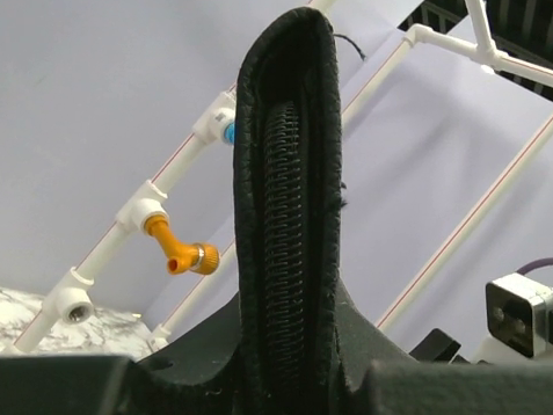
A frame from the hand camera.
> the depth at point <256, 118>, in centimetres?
8.4 centimetres
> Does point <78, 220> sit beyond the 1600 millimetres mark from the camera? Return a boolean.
false
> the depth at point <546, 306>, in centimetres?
25.2 centimetres
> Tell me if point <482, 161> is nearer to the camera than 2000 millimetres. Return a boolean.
true
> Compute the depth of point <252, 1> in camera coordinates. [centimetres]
80.3 centimetres
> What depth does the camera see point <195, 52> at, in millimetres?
791 millimetres
